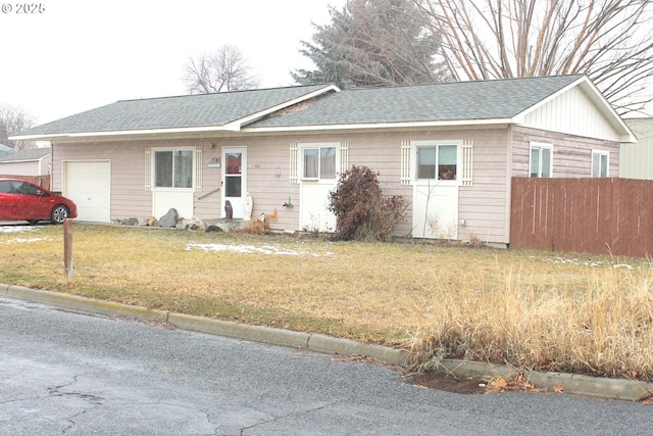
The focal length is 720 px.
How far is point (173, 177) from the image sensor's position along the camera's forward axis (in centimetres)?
2281

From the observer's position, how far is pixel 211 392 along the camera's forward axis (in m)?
5.80

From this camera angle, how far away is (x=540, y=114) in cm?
1809

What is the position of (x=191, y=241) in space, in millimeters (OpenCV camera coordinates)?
(-3299, 573, 17516)

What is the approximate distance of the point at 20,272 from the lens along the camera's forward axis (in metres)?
11.8

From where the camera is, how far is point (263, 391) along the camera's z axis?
5895 millimetres

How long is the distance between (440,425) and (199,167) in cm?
1792

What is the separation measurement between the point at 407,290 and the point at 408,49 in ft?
87.7

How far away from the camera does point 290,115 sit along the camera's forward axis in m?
21.0

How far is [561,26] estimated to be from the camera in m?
31.0

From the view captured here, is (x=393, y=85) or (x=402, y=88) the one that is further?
(x=393, y=85)

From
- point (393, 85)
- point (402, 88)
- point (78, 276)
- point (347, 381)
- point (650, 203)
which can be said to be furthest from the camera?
point (393, 85)

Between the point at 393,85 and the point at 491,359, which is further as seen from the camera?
the point at 393,85

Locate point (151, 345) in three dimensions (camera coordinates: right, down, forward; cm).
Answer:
(-183, 134, 752)

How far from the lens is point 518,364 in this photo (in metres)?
6.32

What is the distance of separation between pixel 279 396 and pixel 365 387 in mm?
798

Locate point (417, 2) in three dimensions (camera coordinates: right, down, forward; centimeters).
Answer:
(418, -986, 3288)

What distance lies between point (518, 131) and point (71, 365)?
515 inches

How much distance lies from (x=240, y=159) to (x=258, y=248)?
6027 mm

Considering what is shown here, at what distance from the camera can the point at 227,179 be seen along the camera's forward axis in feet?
70.9

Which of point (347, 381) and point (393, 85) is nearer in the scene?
point (347, 381)

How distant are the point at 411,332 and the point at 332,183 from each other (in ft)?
40.3

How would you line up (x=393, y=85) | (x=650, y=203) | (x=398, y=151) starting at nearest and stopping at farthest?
(x=650, y=203), (x=398, y=151), (x=393, y=85)
